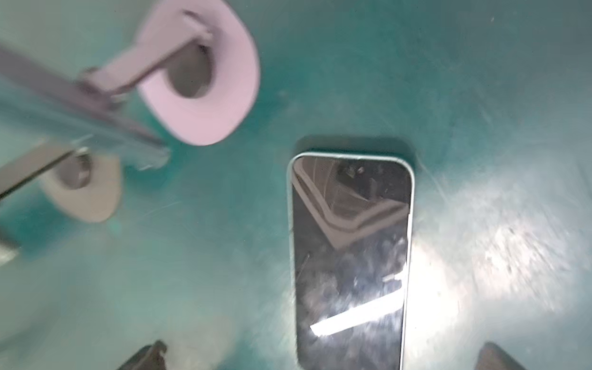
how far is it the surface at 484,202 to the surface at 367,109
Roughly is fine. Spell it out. three inches
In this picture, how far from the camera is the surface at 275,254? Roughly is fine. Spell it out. nine inches
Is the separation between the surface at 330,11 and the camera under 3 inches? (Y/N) N
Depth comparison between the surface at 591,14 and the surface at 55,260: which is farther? the surface at 55,260
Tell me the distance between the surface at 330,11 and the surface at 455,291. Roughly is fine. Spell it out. seven inches
